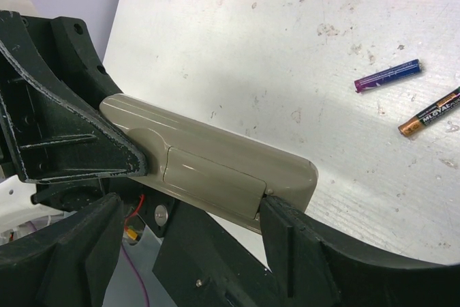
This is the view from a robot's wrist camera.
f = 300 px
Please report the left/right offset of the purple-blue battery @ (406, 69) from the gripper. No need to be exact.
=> 15cm right
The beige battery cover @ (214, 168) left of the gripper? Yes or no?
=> no
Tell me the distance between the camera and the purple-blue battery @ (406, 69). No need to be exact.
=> around 21cm
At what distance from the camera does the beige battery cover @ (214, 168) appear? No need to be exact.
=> around 15cm
